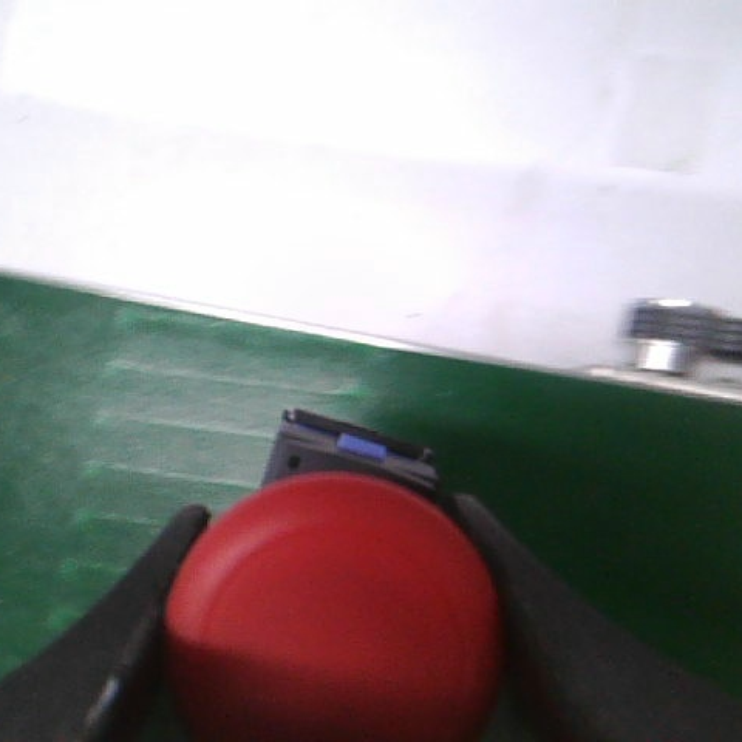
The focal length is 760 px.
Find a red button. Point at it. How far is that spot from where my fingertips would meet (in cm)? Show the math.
Where the fingertips would meet: at (339, 562), depth ≈ 11.7 cm
Red button: at (333, 611), depth ≈ 8.1 cm
Forward = object depth - fingertip depth = 8.1 - 11.7 = -3.6 cm
Right of the fingertips ≈ -0.2 cm
Down from the fingertips ≈ -0.5 cm
Total distance = √(forward² + right² + down²) = √((-3.6)² + (-0.2)² + (-0.5)²) = 3.6 cm
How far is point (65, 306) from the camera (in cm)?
22.9
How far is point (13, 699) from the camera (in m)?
0.068
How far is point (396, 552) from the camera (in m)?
0.083
